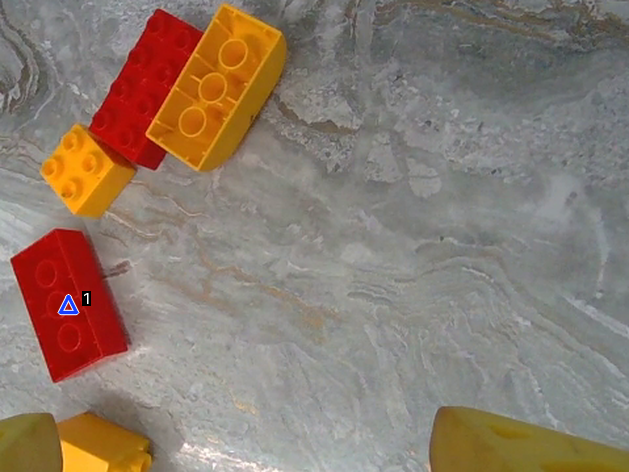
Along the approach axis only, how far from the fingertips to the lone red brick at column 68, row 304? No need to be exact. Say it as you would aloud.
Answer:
Thirteen centimetres
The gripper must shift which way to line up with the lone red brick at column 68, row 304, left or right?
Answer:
Left
